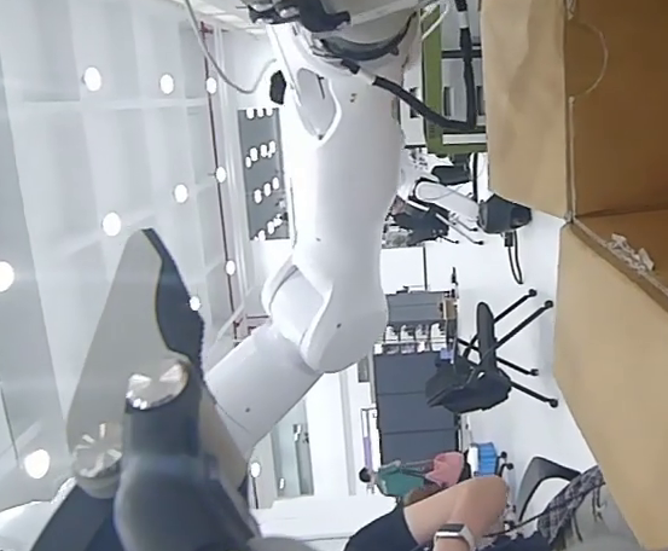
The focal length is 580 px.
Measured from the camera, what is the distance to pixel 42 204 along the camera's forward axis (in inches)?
213.16

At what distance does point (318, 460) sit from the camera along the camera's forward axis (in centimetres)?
619.3

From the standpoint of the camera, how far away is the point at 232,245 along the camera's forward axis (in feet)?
23.921

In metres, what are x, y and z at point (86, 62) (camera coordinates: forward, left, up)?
(5.644, 2.270, 1.961)

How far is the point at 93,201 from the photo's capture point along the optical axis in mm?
5863

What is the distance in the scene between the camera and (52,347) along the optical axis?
5551 mm

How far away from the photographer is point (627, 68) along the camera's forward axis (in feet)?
1.273

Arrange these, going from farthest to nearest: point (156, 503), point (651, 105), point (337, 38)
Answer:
point (651, 105) > point (337, 38) > point (156, 503)

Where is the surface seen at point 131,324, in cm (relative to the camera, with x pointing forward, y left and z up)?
(10.6, 3.3, -0.8)

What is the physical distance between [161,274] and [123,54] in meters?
6.605

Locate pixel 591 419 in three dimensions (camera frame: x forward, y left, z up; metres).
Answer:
(0.341, -0.155, -0.091)

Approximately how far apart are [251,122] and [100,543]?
7175 mm

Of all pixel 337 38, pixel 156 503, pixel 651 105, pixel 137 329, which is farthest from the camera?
pixel 651 105

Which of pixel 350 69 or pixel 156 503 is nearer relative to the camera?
pixel 156 503

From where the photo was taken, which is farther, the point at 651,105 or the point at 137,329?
the point at 651,105

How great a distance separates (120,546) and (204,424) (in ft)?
0.064

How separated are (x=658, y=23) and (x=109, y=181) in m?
6.156

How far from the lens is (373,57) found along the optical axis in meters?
0.322

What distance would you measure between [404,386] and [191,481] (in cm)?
531.1

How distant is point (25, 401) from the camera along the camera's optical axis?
541.1cm

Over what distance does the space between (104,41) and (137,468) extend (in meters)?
6.516

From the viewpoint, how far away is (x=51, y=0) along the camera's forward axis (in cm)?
527.0
